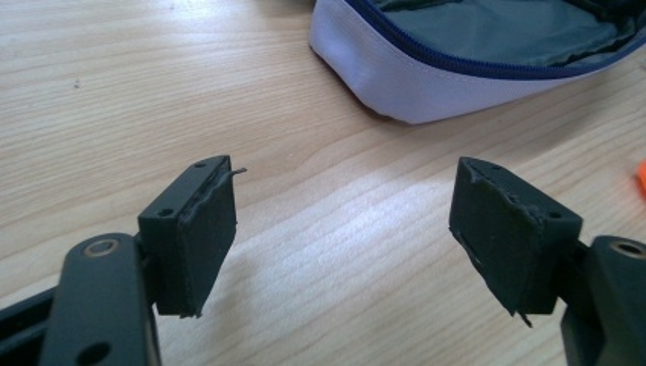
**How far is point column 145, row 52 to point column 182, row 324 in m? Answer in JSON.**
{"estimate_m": 0.144}

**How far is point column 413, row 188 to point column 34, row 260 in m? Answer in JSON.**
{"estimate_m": 0.150}

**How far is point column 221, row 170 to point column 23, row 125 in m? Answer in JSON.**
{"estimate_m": 0.122}

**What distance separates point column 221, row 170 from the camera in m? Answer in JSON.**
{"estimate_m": 0.086}

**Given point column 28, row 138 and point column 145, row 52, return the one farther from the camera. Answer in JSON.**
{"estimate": "point column 145, row 52"}

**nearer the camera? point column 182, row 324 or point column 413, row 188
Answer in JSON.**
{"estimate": "point column 182, row 324"}

